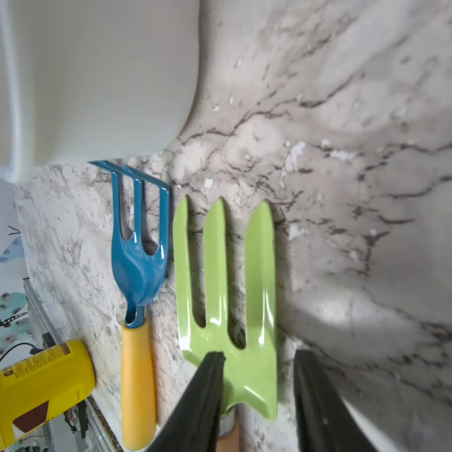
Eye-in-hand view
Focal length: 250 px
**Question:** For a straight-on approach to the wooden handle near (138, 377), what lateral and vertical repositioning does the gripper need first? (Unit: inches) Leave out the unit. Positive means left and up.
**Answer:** (3.3, -3.5)

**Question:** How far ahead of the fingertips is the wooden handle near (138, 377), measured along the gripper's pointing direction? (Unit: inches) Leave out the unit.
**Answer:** 2.2

